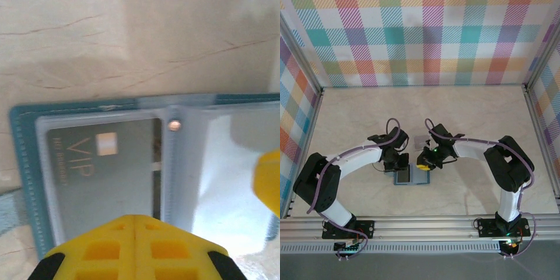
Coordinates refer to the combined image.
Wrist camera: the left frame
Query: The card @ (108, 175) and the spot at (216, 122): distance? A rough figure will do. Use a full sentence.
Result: The segment joining the card @ (108, 175) and the spot at (216, 122) has a length of 2 inches.
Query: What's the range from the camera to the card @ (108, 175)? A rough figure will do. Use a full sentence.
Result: From the lens, the card @ (108, 175) is about 4 inches away.
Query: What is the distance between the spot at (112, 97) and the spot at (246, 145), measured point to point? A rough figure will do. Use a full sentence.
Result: The spot at (112, 97) and the spot at (246, 145) are 3 inches apart.
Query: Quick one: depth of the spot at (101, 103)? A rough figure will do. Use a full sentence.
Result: Relative to the camera, the spot at (101, 103) sits at a depth of 4 inches.
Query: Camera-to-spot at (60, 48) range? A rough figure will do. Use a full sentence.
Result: The range from the camera to the spot at (60, 48) is 4 inches.
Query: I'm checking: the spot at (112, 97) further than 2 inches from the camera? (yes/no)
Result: Yes
